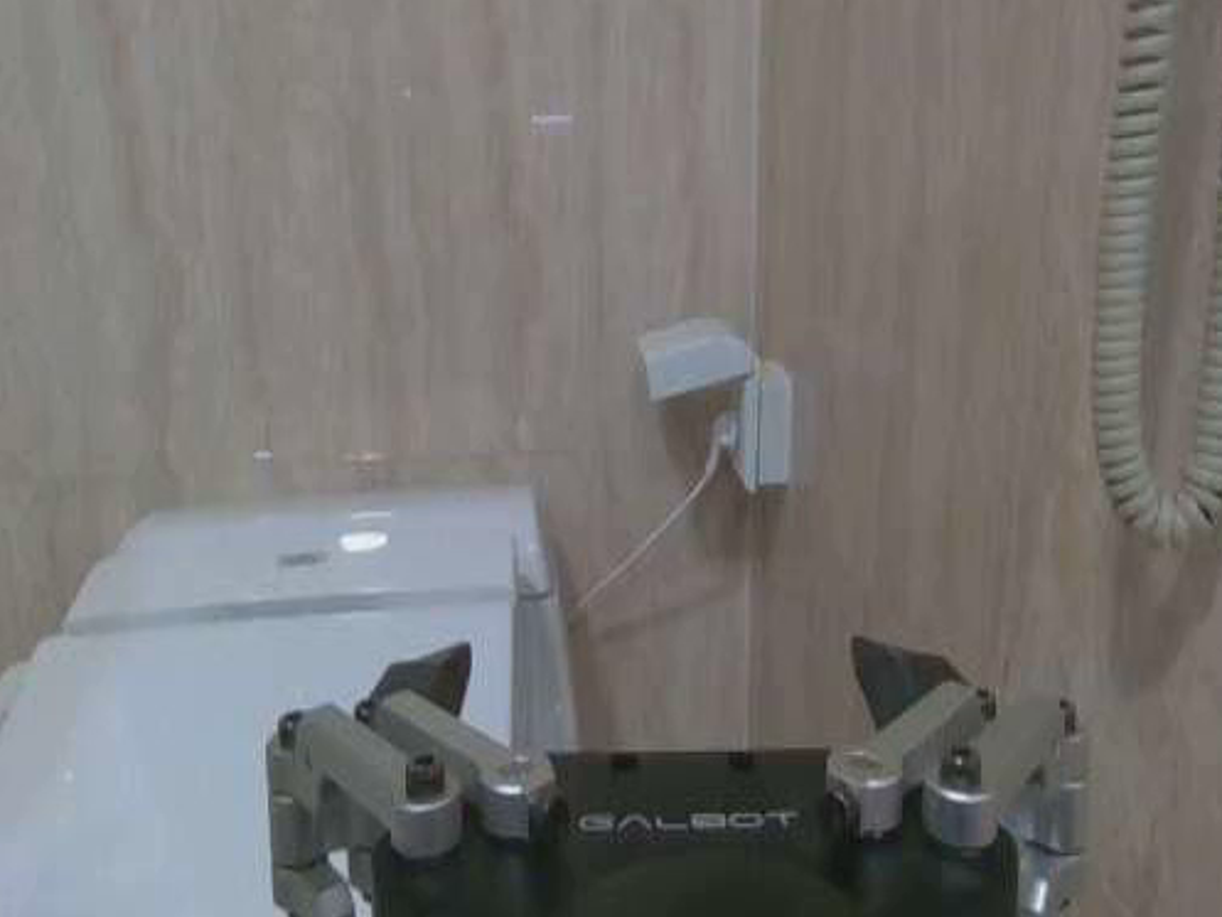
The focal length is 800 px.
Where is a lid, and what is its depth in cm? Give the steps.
Pixel: (323, 556)
Edges: (90, 576), (540, 536)
Apparent size = sqrt((540 - 90)^2 + (576 - 536)^2) = 452 px
True size ≈ 39.7 cm
Distance = focal length * true size / apparent size = 800 * 39.7 / 452 = 70.3 cm
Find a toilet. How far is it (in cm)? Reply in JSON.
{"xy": [104, 871], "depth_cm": 51.1}
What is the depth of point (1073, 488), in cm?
42.1
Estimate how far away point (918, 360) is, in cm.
58.8
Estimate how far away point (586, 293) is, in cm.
95.0
